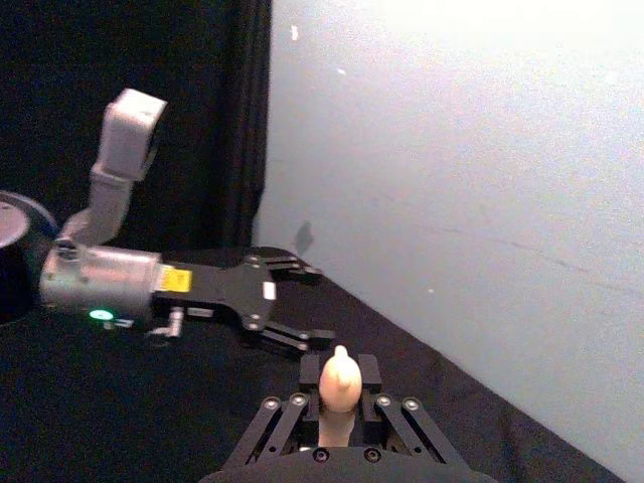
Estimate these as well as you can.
i need the depth for point (x=114, y=376)
40.4 cm

i need the depth for point (x=468, y=386)
47.3 cm

i need the depth for point (x=594, y=286)
38.9 cm

i need the depth for point (x=310, y=264)
79.8 cm

i need the depth for point (x=520, y=312)
45.3 cm

i need the depth for point (x=545, y=169)
42.1 cm

At what distance from the camera does point (x=252, y=177) appear?
95.3 cm

Tell me how far it is between point (x=468, y=386) and point (x=114, y=376).
39.7 cm

